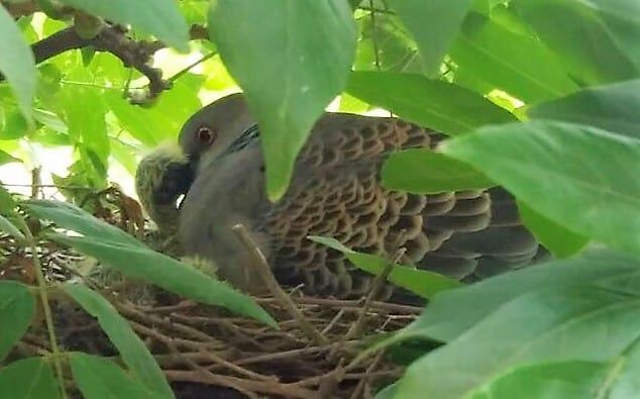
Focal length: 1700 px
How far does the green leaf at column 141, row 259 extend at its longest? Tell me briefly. Around 12.6 cm long.
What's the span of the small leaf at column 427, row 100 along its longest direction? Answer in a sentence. It measures roughly 7.8 cm.
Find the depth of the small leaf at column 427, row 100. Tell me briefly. Estimated at 79.8 cm.
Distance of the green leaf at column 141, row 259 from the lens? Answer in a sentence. Its depth is about 75.8 cm.
